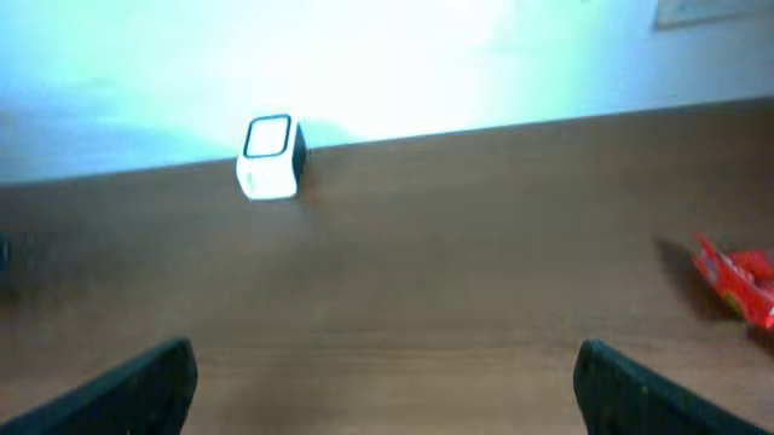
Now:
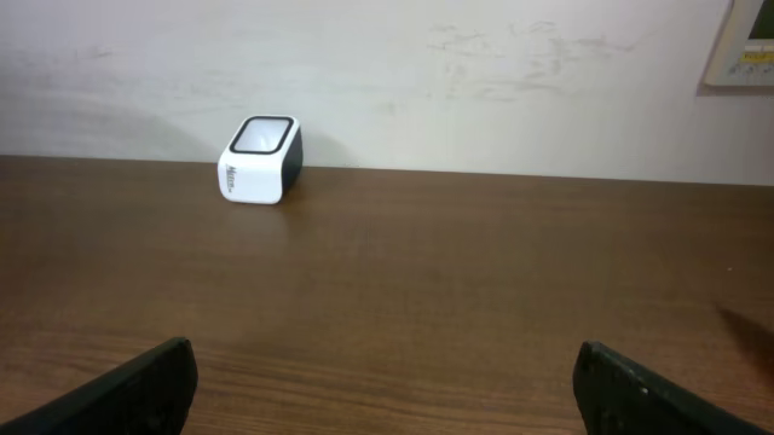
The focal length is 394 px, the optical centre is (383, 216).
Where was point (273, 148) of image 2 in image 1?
[280, 148]
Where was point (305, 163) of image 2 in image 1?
[309, 149]
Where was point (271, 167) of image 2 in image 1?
[282, 167]
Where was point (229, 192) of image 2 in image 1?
[251, 193]
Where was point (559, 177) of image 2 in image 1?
[531, 123]
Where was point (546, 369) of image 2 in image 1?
[517, 305]
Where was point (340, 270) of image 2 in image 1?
[359, 249]
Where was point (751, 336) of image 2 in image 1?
[667, 255]
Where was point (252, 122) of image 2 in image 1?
[255, 124]
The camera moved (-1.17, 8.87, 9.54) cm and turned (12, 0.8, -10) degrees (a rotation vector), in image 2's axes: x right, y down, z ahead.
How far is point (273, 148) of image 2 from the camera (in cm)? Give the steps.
Match in image 1: (280, 148)
Lens distortion: small
Corrected for the turn = (280, 148) rotated by (-12, -0.8, 10) degrees = (282, 214)
Shift in y = 214 − 148 = 66 px
Pixels from centre = 214 − 216 = -2 px
Depth = (focal length × move down − pixels from centre × move ahead) / shift = (394 × 8.87 − (-2) × 9.54) / 66 = (3494.78 − (-19.08)) / 66 = 3513.86 / 66 = 53.2 cm
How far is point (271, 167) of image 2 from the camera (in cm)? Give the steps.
Match in image 1: (282, 167)
Lens distortion: small
Corrected for the turn = (282, 167) rotated by (-12, -0.8, 10) degrees = (280, 232)
Shift in y = 232 − 167 = 65 px
Pixels from centre = 232 − 216 = 16 px
Depth = (focal length × move down − pixels from centre × move ahead) / shift = (394 × 8.87 − 16 × 9.54) / 65 = (3494.78 − 152.64) / 65 = 3342.14 / 65 = 51.4 cm
